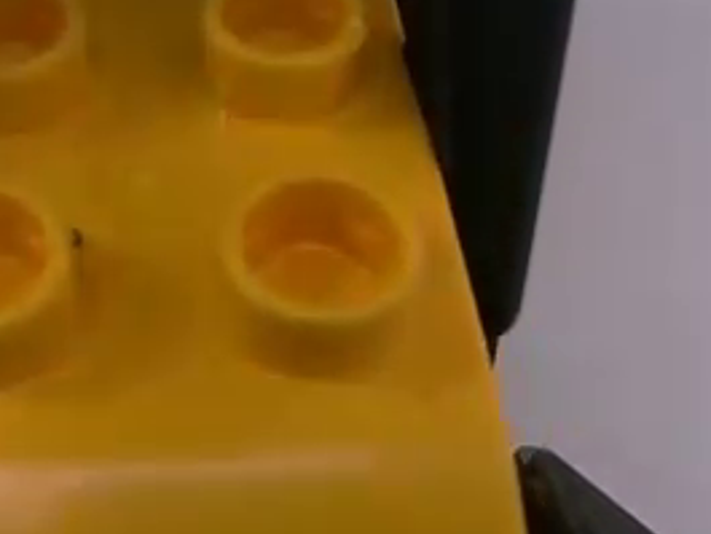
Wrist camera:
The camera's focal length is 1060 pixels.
The z-distance from the camera to point 280,280 is 6.1 centimetres.
The z-distance from the camera to point 551,387 is 12.3 centimetres.
The z-distance from the camera to point 500,221 is 7.1 centimetres.
The z-distance from the camera to point 497,159 is 6.8 centimetres.
The z-distance from the camera to point 607,371 is 12.5 centimetres.
The z-distance from the camera to point 634,81 is 15.3 centimetres.
